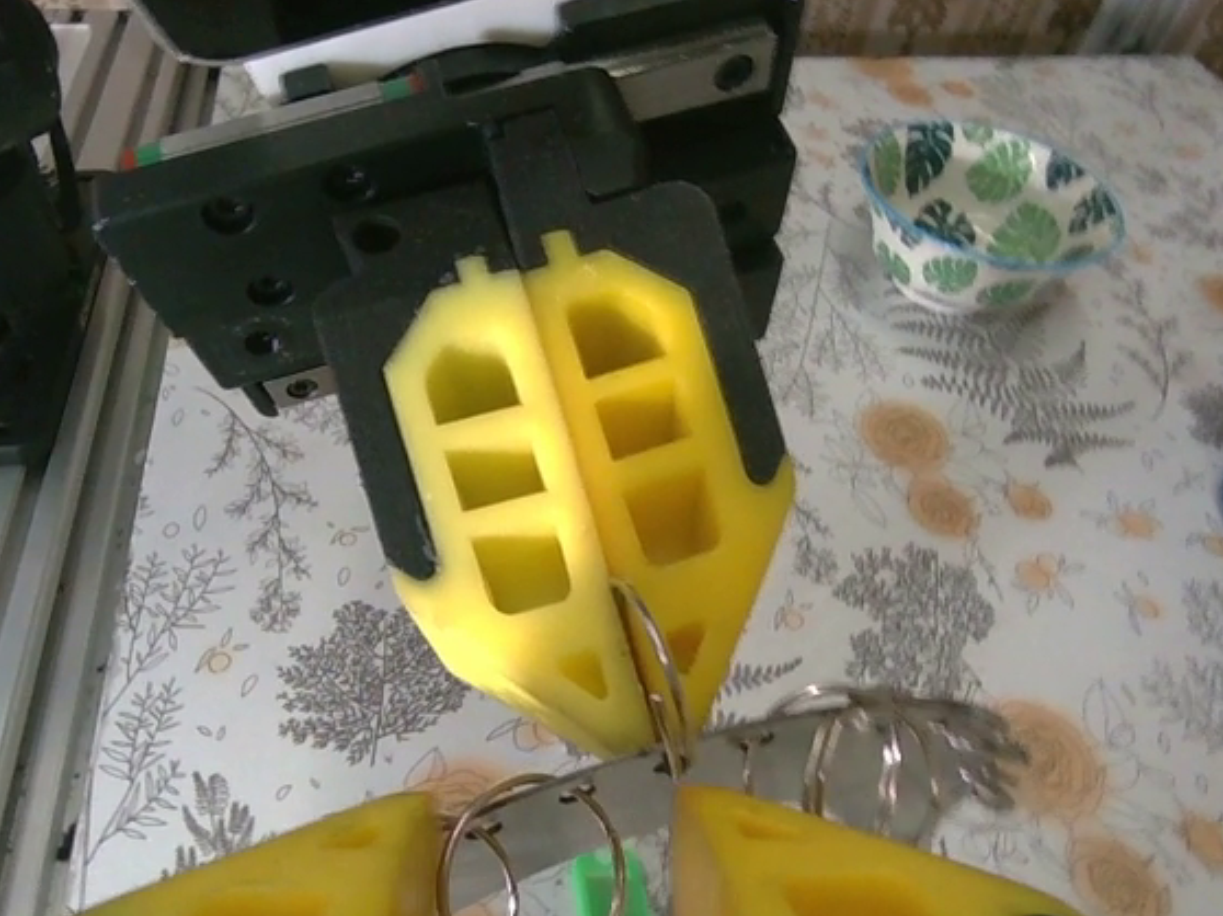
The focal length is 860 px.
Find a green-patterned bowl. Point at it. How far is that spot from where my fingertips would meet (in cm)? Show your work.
Where the fingertips would meet: at (558, 831), depth ≈ 9.3 cm
Green-patterned bowl: at (987, 215), depth ≈ 45.0 cm
Forward = object depth - fingertip depth = 45.0 - 9.3 = 35.7 cm
Right of the fingertips ≈ 23.2 cm
Down from the fingertips ≈ -18.9 cm
Straight-line distance = sqrt(forward^2 + right^2 + down^2) = sqrt(35.7^2 + 23.2^2 + (-18.9)^2) = 46.6 cm
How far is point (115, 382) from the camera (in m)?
0.38
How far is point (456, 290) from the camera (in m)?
0.10
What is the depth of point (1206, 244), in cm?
48.3
